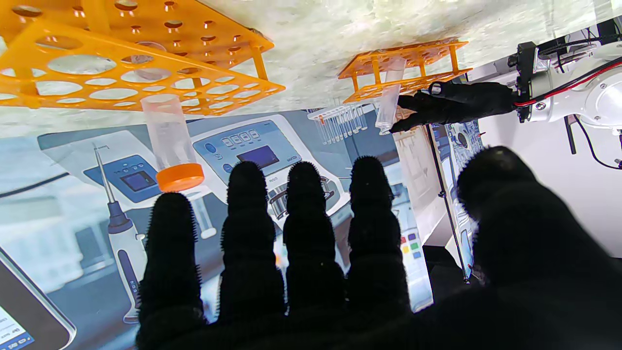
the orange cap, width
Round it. I'd estimate 2cm.
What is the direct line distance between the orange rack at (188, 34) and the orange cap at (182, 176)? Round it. Around 12cm, point to point.
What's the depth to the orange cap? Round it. That's 21cm.
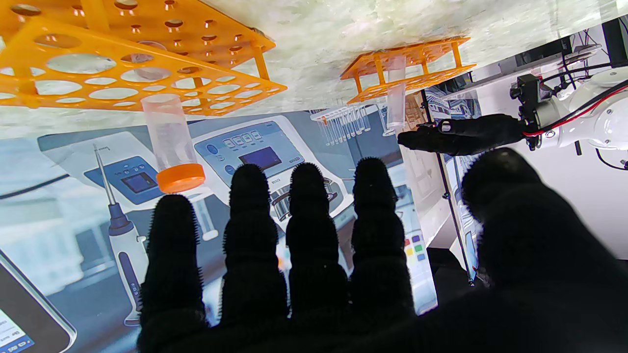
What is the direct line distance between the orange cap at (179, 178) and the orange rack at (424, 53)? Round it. Around 45cm, point to point.
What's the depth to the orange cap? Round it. That's 20cm.
